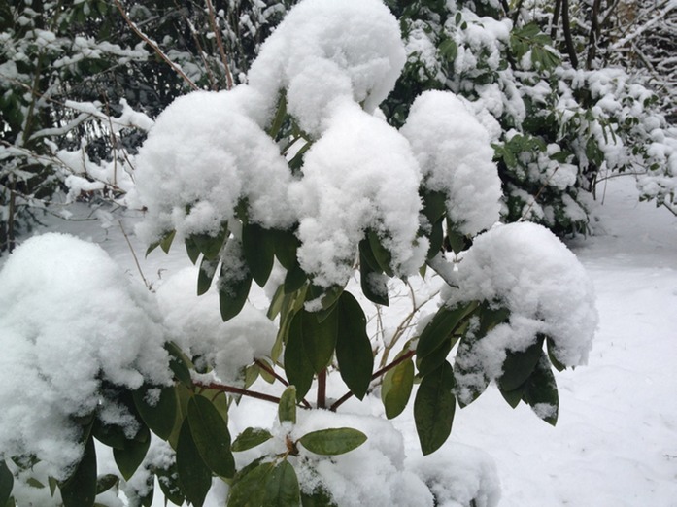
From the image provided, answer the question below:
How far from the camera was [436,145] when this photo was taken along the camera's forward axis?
1.78 feet

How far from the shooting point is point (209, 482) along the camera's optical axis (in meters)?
0.57

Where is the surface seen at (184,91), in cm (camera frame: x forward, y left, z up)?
(418, 138, 144)

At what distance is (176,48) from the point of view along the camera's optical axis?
4453mm

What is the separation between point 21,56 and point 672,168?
4.33 meters

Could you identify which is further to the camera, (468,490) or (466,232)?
(468,490)

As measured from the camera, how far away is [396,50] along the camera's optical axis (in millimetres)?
557

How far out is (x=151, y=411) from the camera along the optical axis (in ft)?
1.60

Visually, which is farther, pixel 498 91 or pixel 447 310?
pixel 498 91

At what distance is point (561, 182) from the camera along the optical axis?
311 centimetres

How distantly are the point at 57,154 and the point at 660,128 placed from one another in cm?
386

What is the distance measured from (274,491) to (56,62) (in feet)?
12.0

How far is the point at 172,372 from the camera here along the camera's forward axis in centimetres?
53

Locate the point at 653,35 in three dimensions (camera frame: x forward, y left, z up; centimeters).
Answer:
(474, -319, 221)

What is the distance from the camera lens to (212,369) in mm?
729

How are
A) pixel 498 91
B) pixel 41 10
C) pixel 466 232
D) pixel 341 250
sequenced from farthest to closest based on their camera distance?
pixel 41 10 > pixel 498 91 > pixel 466 232 > pixel 341 250

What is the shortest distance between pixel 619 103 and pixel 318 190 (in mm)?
3483

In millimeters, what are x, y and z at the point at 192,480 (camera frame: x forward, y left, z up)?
(572, 178, -277)

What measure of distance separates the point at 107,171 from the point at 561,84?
315 centimetres

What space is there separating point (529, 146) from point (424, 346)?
102 inches

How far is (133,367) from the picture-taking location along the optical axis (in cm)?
49

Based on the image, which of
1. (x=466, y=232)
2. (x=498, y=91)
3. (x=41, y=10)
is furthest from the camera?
(x=41, y=10)

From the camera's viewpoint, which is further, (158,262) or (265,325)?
(158,262)
